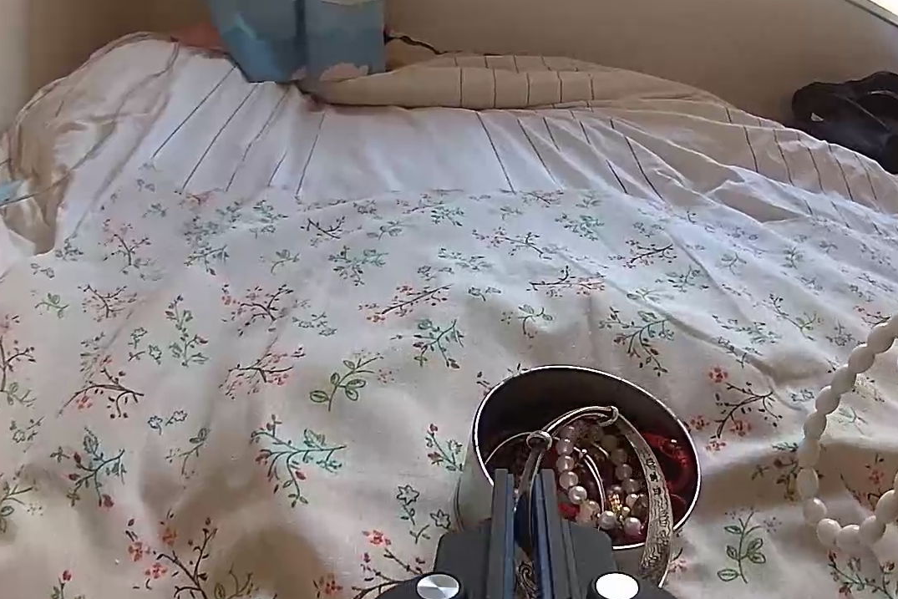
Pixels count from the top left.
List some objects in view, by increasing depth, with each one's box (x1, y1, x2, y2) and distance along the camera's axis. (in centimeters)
silver bangle: [485, 405, 672, 584], 18.4 cm
round metal bowl: [455, 366, 700, 569], 23.8 cm

